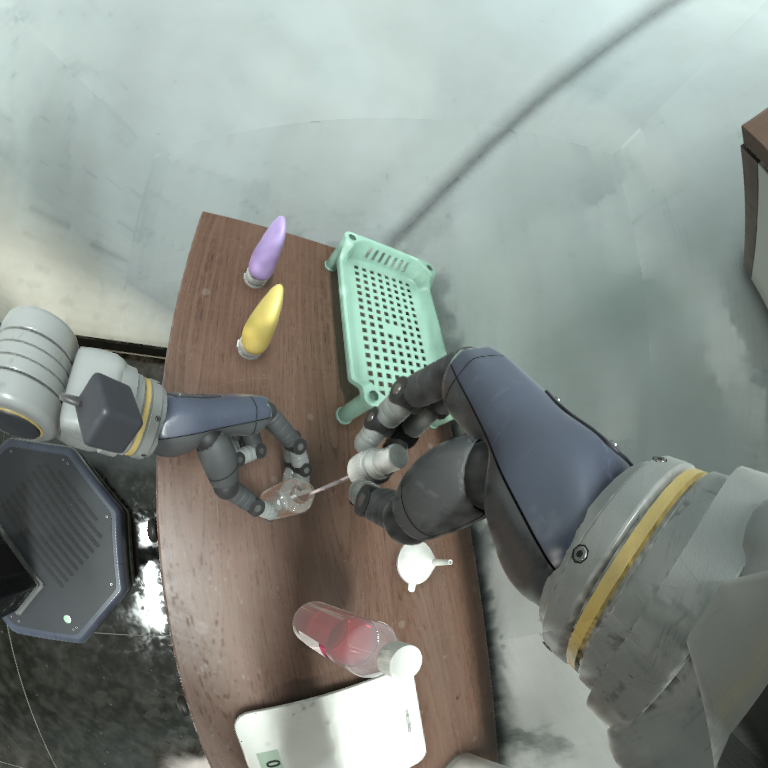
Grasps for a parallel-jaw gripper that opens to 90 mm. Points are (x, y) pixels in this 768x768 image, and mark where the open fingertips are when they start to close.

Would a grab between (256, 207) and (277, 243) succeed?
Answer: No

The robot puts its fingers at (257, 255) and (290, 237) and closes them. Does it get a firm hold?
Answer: Yes

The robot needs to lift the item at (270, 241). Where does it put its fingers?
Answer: [[255, 242], [286, 241]]

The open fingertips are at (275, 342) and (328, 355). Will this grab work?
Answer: No

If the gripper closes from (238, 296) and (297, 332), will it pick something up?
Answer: Yes

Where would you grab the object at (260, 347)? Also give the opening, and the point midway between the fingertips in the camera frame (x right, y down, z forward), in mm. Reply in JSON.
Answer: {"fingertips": [[246, 314], [283, 315]], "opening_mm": 40, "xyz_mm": [-119, -70, 322]}

